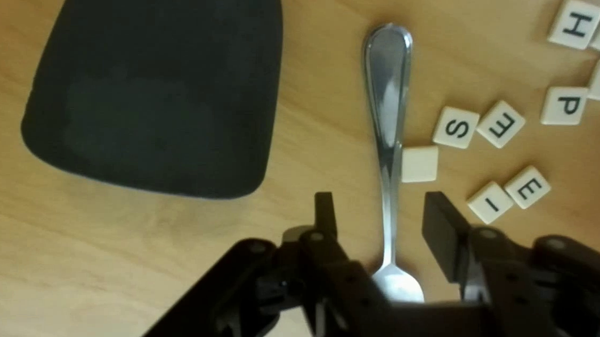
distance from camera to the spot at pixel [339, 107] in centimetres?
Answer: 19.2 cm.
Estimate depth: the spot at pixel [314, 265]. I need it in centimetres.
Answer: 10.8 cm.
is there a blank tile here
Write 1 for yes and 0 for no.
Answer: 1
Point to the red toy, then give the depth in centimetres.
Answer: Can't see any red toy.
